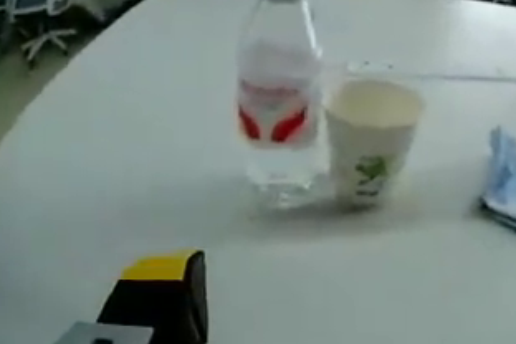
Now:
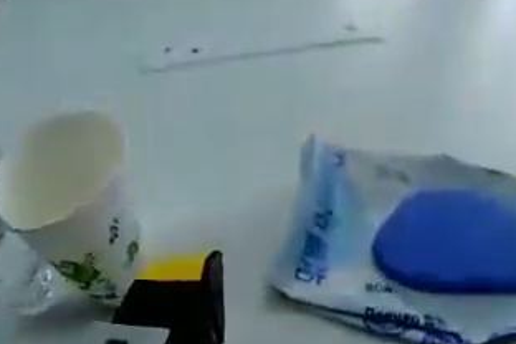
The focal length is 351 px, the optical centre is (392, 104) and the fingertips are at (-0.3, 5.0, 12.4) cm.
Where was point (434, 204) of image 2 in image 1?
out of view
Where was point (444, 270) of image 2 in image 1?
out of view
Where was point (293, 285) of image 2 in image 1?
[491, 201]
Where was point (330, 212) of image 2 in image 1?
[508, 170]
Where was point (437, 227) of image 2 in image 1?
out of view
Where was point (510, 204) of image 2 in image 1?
out of view
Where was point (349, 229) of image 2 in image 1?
out of view
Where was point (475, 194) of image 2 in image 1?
out of view
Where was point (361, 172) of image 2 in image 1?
out of view
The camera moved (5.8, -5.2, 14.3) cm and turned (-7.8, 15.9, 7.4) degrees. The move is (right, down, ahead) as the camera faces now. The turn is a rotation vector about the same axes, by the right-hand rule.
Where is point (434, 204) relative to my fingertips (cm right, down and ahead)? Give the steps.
In image 1: out of view, so can't triangulate
Depth ~ 21.4 cm
Right of the camera ~ 2.6 cm
Down from the camera ~ 6.3 cm
Offset = (right, down, depth) - fingertips = (2.6, 6.3, 21.4) - (-0.3, 5.0, 12.4) = (2.9, 1.3, 9.0) cm
Between the fingers? no
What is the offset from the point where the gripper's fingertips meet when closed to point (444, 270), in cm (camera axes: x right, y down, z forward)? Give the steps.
In image 1: out of view, so can't triangulate
Depth ~ 17.6 cm
Right of the camera ~ 2.8 cm
Down from the camera ~ 9.1 cm
Offset = (right, down, depth) - fingertips = (2.8, 9.1, 17.6) - (-0.3, 5.0, 12.4) = (3.1, 4.1, 5.2) cm
Between the fingers? no
